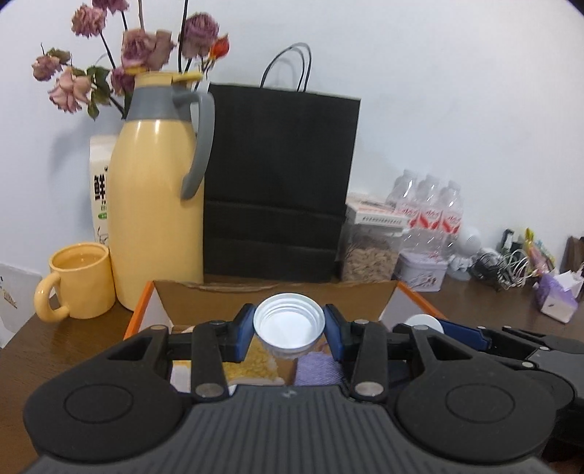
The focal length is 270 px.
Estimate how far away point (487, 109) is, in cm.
49.8
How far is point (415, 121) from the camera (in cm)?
51.2
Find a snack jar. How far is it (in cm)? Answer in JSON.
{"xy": [368, 255], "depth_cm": 46.6}
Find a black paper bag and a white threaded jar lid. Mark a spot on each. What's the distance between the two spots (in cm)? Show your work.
Black paper bag: pixel (277, 182), depth: about 43.5 cm
White threaded jar lid: pixel (289, 324), depth: about 13.3 cm
Difference across the image: about 14.0 cm
Depth difference = 43.5 - 13.3 = 30.2 cm
Distance = sqrt(difference across the image^2 + depth difference^2) = sqrt(14.0^2 + 30.2^2) = 33.3 cm
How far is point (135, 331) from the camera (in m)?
0.201
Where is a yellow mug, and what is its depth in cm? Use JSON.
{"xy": [78, 280], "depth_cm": 26.4}
